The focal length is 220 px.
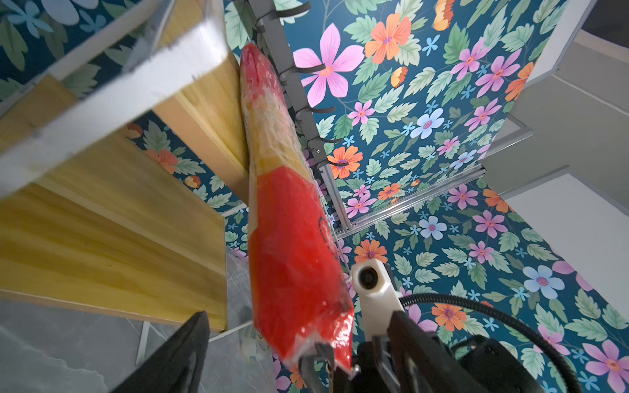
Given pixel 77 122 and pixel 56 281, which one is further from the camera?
pixel 56 281

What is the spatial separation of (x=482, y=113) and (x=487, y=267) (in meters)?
0.439

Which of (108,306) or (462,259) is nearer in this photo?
(108,306)

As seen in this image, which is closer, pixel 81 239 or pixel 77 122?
pixel 77 122

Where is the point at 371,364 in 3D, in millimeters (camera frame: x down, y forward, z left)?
(138, 195, -62)

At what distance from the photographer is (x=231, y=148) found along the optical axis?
11.6 cm

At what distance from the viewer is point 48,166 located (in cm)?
9.1

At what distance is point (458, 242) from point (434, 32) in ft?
2.042

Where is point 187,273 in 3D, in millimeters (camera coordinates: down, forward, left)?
(92, 292, 152)

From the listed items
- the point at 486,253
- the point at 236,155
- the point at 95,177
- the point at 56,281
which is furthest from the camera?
the point at 486,253

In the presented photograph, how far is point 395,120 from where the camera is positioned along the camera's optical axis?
0.537 metres

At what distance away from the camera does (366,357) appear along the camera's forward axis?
0.654 ft

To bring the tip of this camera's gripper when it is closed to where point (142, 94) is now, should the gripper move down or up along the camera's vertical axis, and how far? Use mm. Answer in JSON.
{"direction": "up", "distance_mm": 85}

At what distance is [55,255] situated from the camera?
0.559ft

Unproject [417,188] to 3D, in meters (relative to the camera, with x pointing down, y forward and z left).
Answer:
(-0.037, 0.830, -0.437)

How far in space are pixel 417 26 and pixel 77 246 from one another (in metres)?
0.545

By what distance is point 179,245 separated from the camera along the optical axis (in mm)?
299

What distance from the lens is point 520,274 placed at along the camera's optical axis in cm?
65.5

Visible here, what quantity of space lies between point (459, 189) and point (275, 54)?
831 mm

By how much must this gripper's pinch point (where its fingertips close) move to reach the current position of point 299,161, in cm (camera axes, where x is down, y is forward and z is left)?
(-7.0, 2.9, 0.1)

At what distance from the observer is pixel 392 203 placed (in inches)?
33.93

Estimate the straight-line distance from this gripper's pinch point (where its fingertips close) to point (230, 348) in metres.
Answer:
0.578

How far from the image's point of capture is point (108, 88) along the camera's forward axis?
0.241 ft

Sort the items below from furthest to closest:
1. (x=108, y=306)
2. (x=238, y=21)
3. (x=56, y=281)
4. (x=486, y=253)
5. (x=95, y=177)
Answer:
(x=486, y=253) > (x=238, y=21) > (x=95, y=177) > (x=108, y=306) > (x=56, y=281)

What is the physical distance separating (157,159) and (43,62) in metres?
0.190

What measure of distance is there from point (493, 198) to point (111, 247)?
1038 millimetres

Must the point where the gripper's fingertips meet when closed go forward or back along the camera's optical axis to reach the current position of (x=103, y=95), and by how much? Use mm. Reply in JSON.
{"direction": "back", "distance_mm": 20}
